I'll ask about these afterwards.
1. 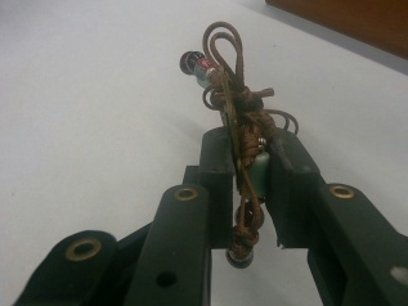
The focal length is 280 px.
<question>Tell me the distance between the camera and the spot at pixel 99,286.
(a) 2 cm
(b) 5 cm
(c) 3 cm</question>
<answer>(b) 5 cm</answer>
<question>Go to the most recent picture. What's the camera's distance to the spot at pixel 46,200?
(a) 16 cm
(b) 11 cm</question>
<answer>(a) 16 cm</answer>
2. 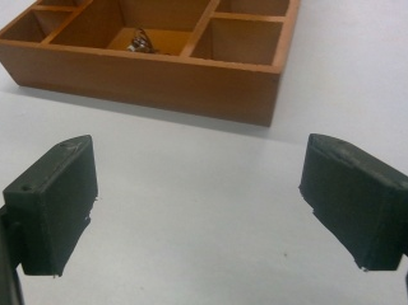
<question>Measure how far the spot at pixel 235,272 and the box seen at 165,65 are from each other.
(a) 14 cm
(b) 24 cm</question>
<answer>(a) 14 cm</answer>
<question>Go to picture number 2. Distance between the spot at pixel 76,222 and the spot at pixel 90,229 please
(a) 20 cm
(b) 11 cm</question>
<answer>(b) 11 cm</answer>
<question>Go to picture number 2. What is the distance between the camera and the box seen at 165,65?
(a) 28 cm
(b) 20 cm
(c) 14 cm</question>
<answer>(b) 20 cm</answer>
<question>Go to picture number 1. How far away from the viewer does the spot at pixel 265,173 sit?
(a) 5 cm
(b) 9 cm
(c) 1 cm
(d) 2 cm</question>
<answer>(b) 9 cm</answer>
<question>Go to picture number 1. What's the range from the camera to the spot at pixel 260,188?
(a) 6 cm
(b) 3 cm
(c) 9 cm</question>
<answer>(c) 9 cm</answer>
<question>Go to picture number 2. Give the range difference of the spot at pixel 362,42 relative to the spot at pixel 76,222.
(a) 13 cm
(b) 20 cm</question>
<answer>(b) 20 cm</answer>
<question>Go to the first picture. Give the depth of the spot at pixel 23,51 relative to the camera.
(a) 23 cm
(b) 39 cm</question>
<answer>(a) 23 cm</answer>
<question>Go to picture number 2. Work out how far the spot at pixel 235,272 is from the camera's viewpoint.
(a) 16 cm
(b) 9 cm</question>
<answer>(a) 16 cm</answer>
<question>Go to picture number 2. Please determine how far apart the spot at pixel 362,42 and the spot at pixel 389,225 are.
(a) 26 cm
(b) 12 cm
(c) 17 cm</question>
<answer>(a) 26 cm</answer>
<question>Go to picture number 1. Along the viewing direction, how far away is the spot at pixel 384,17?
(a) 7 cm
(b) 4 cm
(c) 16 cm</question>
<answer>(c) 16 cm</answer>
